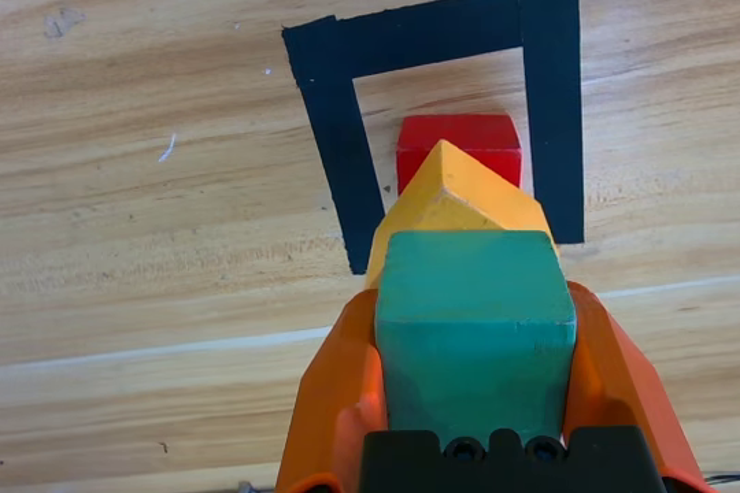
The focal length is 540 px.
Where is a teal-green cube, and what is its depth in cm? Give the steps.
Position in the image: (477, 312)
Edge pixels: (376, 338), (574, 338)
Apparent size = 574 - 376 = 198 px
True size ≈ 4.0 cm
Distance = focal length * true size / apparent size = 540 * 4.0 / 198 = 10.9 cm
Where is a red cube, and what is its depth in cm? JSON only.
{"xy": [483, 134], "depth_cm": 18.1}
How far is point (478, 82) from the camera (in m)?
0.20
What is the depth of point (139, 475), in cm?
32.2
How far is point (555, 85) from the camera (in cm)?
19.6
